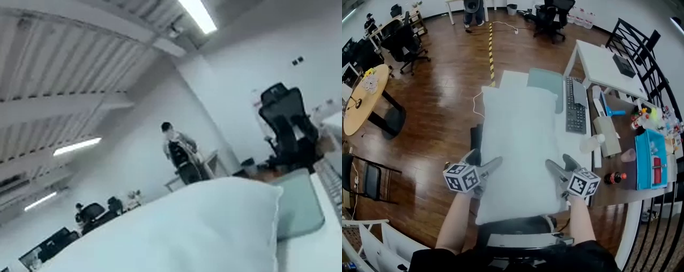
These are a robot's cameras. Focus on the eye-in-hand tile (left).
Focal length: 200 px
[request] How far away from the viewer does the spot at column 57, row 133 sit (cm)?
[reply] 414.8cm
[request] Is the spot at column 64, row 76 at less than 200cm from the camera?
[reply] no
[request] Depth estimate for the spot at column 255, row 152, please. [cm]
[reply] 389.4cm
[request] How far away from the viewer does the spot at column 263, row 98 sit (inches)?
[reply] 90.4in
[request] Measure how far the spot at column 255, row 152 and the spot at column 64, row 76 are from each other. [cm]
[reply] 367.1cm
